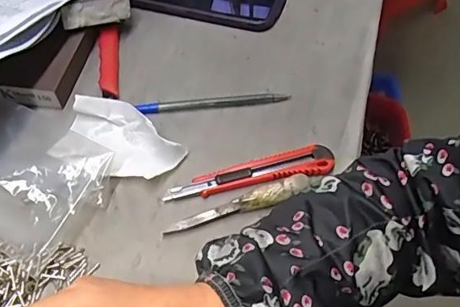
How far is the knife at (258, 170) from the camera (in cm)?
37.2
